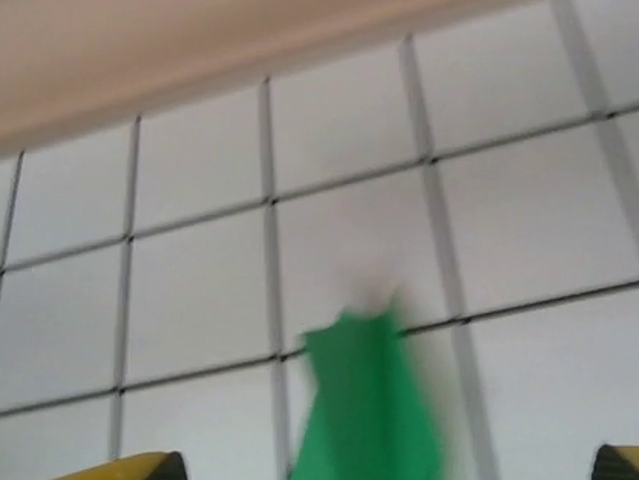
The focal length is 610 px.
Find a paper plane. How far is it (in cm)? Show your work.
Pixel: (370, 466)
Edge pixels: (294, 462), (442, 462)
Size in the image = 442 - 294 = 148 px
Real size ≈ 7.3 cm
Depth = focal length × real size / size in the image = 610 × 7.3 / 148 = 30.1 cm
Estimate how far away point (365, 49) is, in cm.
40.3
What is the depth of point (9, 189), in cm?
43.9
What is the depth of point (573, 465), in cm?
26.9
